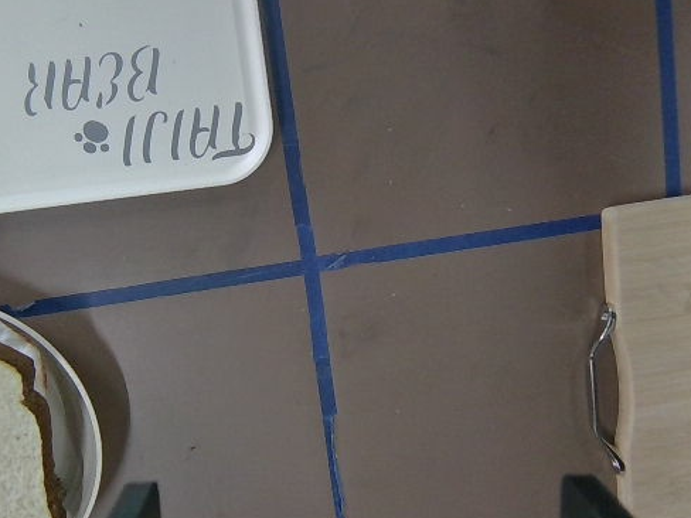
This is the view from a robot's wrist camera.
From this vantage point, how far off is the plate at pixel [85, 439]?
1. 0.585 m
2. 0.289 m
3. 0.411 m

3

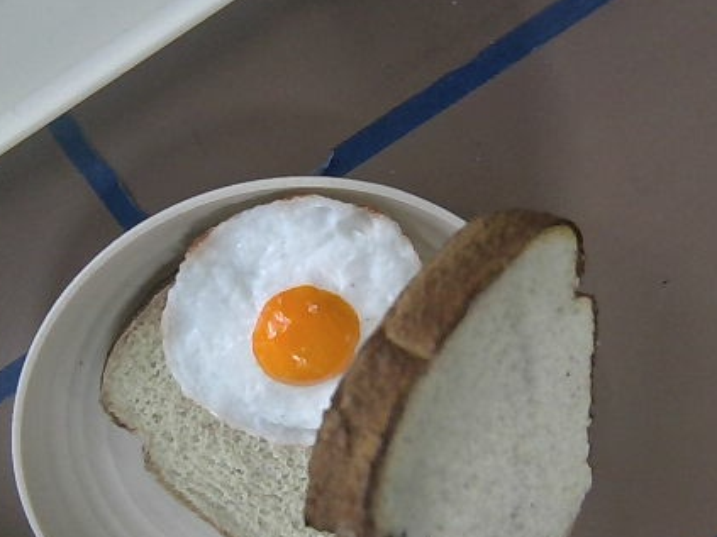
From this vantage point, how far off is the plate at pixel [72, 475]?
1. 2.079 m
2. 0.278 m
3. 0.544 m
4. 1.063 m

2

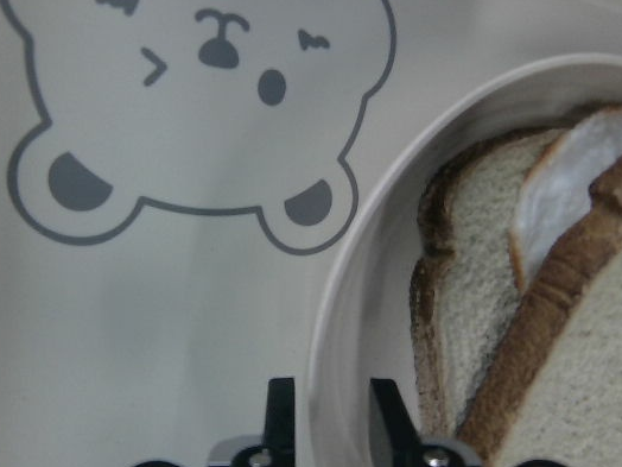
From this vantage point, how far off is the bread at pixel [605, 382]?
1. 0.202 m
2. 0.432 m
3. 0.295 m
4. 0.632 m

1

